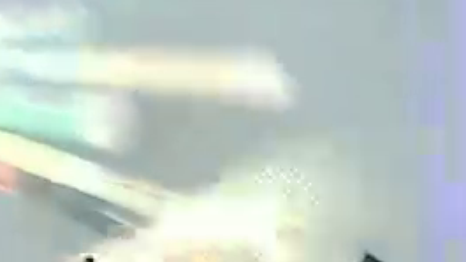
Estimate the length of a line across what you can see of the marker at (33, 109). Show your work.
True span ≈ 2.0 cm
Opposite edges: (31, 136), (36, 89)
Span in pixels = √((36 − 31)² + (136 − 89)²) = 47 px
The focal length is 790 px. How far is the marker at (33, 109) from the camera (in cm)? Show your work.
Depth = focal length × true span / span in pixels = 790 × 2.0 / 47 = 33.6 cm
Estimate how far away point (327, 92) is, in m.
0.309
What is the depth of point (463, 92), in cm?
30.2
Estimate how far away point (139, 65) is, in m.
0.322
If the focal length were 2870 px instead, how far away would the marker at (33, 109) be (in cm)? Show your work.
Depth = focal length × true span / span in pixels = 2870 × 2.0 / 47 = 122.1 cm
